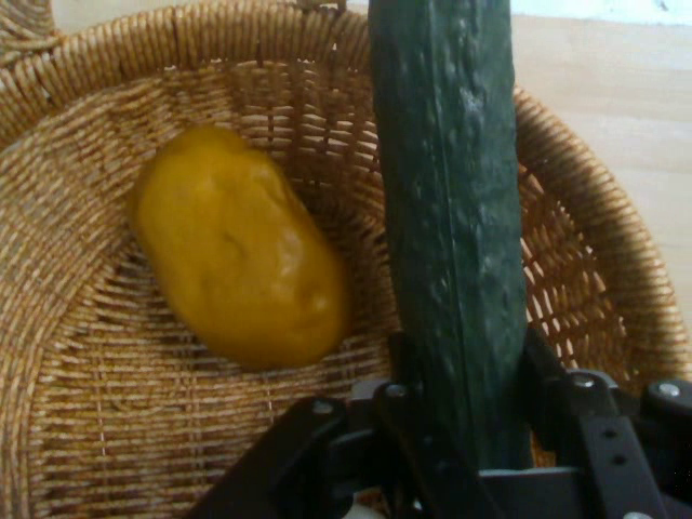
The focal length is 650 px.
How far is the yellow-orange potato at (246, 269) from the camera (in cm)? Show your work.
True size ≈ 8.7 cm
Opposite edges: (164, 147), (310, 364)
Size in pixels = √((310 - 164)² + (364 - 147)²) = 262 px
Distance from the camera = focal length · true size / size in pixels = 650 · 8.7 / 262 = 21.6 cm
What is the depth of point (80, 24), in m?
0.288
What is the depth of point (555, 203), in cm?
21.0
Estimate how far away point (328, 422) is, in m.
0.128
